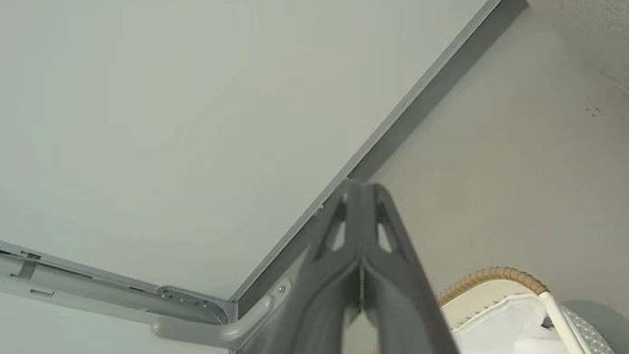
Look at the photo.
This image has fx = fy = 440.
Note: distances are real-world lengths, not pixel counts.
The segment joining pixel (355, 150) and pixel (334, 11) has a length of 26.9 cm.
The camera sees pixel (597, 118) at a depth of 53.1 cm.
The camera sees pixel (562, 225) at a depth of 52.1 cm.
From the viewpoint of this photo, pixel (123, 353) is 80.8 cm away.
Looking at pixel (334, 11) and pixel (355, 150), what sits nearer the lens is pixel (334, 11).
In the comparison between pixel (103, 340) and pixel (623, 177), the closer to the camera is pixel (623, 177).
A string stretched from pixel (562, 225) to pixel (103, 340) would measure 76.2 cm.
The real-world distance between pixel (123, 353) and pixel (623, 177) is approximately 82.3 cm.
